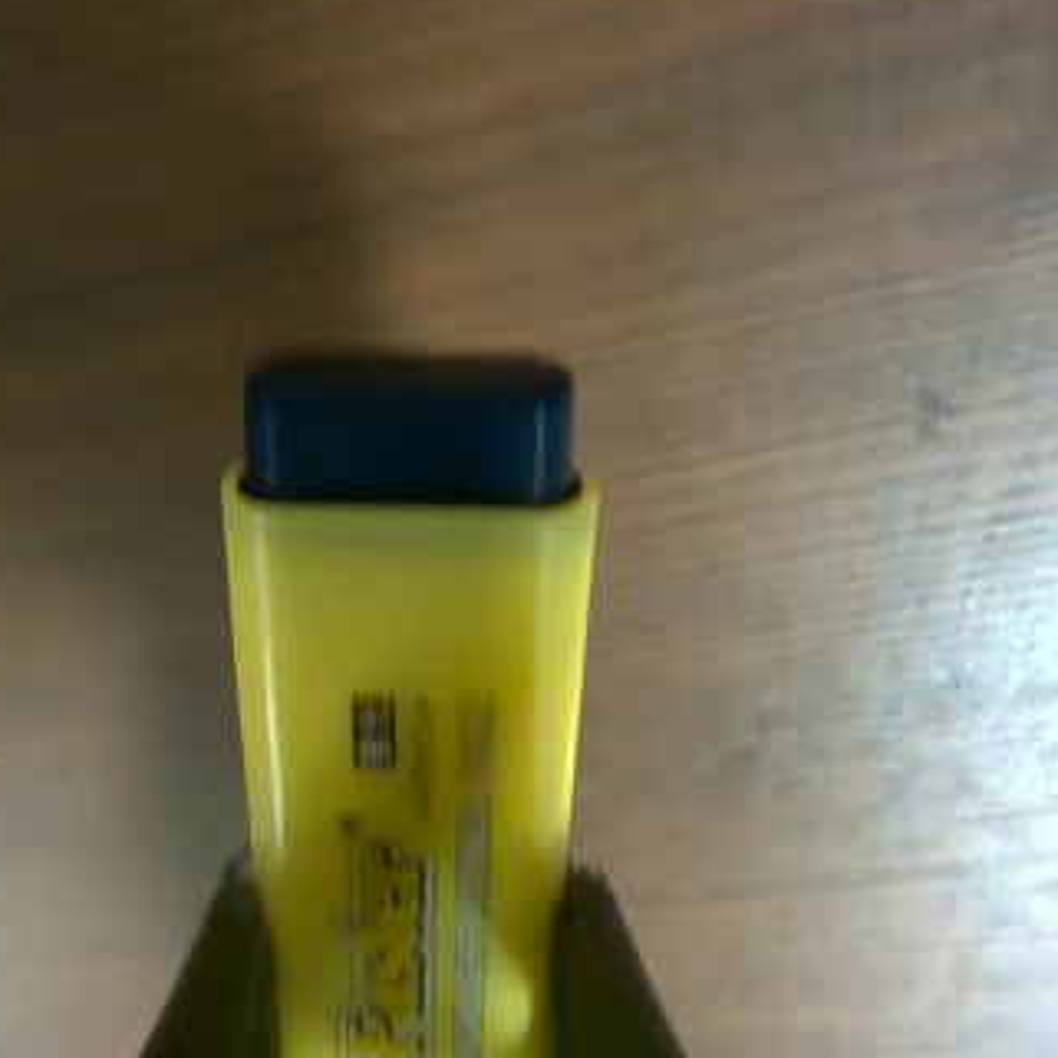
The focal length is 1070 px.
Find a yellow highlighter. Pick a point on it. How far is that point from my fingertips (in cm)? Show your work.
Where the fingertips would meet: pixel (416, 932), depth ≈ 9.5 cm
Yellow highlighter: pixel (410, 505), depth ≈ 7.3 cm
Ahead = object depth - fingertip depth = 7.3 - 9.5 = -2.2 cm
Right of the fingertips ≈ 0.0 cm
Down from the fingertips ≈ -3.7 cm
Straight-line distance = √(ahead² + right² + down²) = √((-2.2)² + 0.0² + (-3.7)²) = 4.3 cm
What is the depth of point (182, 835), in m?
0.143
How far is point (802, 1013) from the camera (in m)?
0.142
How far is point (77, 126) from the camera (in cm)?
10.8
